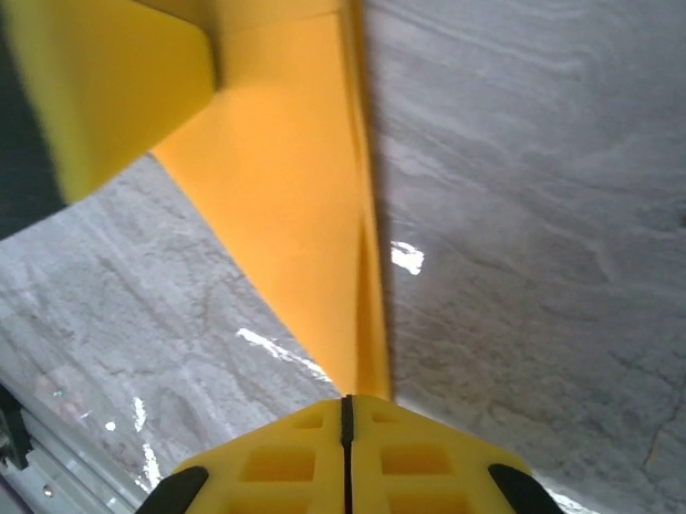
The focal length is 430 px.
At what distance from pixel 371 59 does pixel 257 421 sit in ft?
0.370

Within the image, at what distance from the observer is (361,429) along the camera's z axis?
75 millimetres

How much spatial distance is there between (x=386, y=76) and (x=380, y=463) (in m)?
0.065

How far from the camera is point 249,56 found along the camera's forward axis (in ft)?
0.290

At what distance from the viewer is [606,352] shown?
0.238 feet

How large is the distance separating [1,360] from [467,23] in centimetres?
33.7

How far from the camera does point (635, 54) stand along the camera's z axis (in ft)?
0.188

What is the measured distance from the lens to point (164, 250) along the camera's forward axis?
13.4cm

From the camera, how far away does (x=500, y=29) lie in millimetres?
65

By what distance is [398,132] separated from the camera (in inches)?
3.12

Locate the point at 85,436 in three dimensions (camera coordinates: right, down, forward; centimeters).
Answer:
(-14.4, 10.0, 24.0)

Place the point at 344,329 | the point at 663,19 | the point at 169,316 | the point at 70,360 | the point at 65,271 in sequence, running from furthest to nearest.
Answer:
the point at 70,360 > the point at 65,271 > the point at 169,316 > the point at 344,329 > the point at 663,19

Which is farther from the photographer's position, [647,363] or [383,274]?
[383,274]

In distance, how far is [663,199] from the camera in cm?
6.1

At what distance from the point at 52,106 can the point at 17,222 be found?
2.0 cm

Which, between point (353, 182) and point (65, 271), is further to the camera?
point (65, 271)

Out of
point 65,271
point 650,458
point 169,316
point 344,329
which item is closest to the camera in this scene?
point 650,458

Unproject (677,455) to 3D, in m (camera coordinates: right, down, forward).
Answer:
(0.056, 0.034, 0.072)

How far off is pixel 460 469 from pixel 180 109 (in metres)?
0.082

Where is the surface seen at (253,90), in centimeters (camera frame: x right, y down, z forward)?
(-1.9, -3.5, 9.1)

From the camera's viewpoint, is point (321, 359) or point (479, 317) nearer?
point (479, 317)

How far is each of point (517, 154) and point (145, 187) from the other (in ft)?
0.343

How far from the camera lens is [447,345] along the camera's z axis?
0.294 ft
